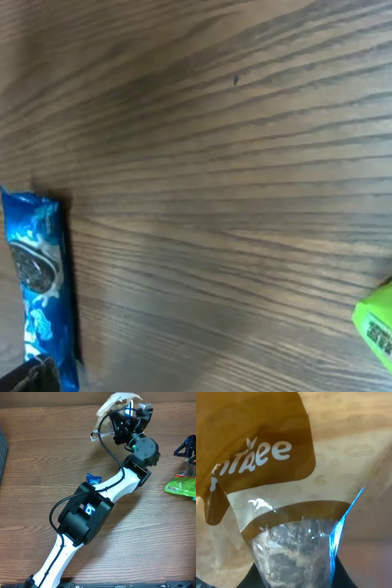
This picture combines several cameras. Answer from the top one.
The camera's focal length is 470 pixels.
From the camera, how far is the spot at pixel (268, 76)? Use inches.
The depth is 9.4 inches.
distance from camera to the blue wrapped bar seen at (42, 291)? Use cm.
Roughly 38.9 centimetres.
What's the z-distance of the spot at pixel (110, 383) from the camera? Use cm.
The spot at pixel (110, 383) sits about 41.6 centimetres away.
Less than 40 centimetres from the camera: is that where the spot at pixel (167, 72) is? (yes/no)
Yes
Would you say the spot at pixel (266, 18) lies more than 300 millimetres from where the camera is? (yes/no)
No
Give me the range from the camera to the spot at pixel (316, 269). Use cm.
It's 24.7 centimetres away.
